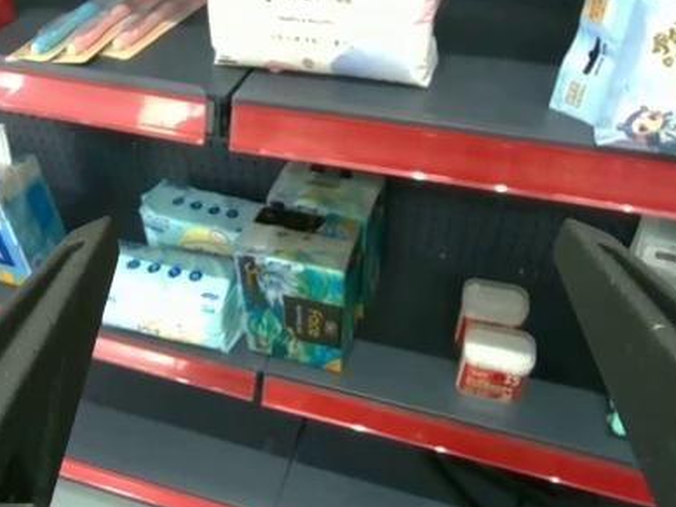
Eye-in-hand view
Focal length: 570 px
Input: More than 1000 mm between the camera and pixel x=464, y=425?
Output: No.
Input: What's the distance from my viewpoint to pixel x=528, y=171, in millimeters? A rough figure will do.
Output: 449
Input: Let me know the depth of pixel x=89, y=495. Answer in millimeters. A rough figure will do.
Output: 1020
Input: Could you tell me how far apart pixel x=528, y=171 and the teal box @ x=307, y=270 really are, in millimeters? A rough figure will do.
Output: 268
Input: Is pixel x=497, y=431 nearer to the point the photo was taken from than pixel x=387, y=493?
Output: Yes.
